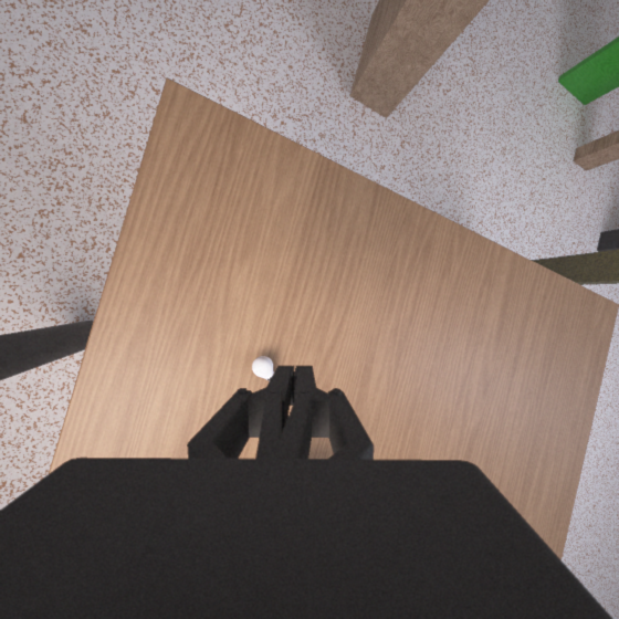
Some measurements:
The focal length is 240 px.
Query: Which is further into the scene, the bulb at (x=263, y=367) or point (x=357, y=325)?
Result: Point (x=357, y=325)
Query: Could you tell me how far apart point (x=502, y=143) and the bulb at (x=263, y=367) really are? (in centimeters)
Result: About 180.7 cm
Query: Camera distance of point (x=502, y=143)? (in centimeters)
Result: About 133.1 cm
